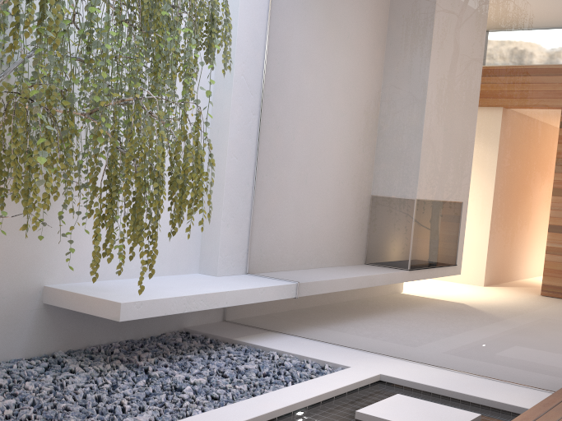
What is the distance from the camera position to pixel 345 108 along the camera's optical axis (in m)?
4.78

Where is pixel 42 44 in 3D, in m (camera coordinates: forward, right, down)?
(2.48, -0.77, -0.54)

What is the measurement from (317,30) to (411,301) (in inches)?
79.7

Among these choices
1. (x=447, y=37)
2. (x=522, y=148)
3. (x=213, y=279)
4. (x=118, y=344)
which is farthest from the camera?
(x=213, y=279)

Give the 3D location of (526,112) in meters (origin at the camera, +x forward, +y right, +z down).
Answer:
(3.92, 1.42, -0.59)

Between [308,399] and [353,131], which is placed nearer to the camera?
[308,399]

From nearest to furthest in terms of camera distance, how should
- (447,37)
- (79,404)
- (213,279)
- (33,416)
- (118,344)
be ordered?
(33,416) < (79,404) < (447,37) < (118,344) < (213,279)

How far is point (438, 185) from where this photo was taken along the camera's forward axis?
428 cm

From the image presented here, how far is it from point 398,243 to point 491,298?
74 cm

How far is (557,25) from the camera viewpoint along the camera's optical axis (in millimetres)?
3811

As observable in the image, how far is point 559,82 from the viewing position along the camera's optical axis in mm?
3793

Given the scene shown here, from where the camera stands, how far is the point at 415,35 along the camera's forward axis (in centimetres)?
443

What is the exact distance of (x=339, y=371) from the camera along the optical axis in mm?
4104

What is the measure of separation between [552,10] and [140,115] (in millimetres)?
2412

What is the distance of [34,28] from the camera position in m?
4.00

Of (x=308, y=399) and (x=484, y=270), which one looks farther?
(x=484, y=270)

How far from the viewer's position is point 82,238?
4.52 metres

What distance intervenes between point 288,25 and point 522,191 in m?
2.20

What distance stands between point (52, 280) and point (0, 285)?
0.30 metres

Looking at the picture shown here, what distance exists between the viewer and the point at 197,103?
3.29 metres

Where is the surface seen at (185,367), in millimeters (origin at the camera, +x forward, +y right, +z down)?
(4207, -527, 924)

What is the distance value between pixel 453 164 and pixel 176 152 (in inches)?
75.6

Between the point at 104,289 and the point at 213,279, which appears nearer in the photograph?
the point at 104,289
